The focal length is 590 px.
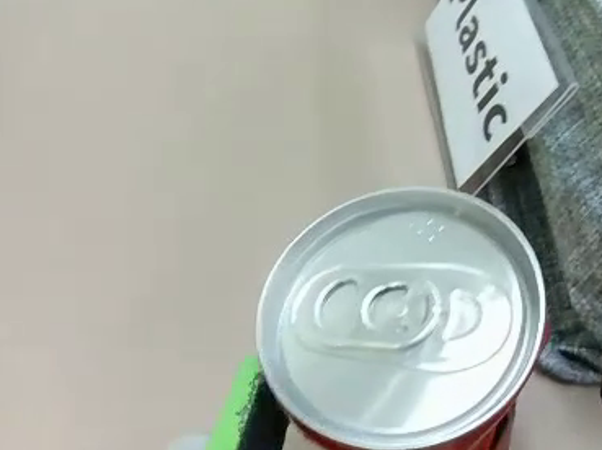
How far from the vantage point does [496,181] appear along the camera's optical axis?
0.836ft

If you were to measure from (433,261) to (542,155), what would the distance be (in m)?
0.127

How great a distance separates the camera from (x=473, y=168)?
0.797 feet

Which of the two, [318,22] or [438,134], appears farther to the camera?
[318,22]

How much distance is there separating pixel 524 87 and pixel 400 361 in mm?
156

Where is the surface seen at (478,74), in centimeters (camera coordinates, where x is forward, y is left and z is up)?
(24.6, -7.8, 6.6)

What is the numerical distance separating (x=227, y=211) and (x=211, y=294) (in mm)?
40

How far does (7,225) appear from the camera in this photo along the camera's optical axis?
0.826 ft

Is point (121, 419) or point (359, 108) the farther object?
point (359, 108)

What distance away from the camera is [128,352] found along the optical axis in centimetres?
21.9

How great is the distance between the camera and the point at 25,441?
199mm

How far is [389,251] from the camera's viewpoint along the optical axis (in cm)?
10.8

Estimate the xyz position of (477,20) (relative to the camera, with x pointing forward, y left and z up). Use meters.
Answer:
(0.252, -0.080, 0.094)

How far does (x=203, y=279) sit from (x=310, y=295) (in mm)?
136

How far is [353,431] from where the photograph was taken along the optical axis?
91 millimetres

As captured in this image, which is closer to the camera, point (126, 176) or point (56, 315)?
point (56, 315)

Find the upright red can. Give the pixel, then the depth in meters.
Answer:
[402, 315], 0.100 meters

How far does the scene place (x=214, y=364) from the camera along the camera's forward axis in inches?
8.54
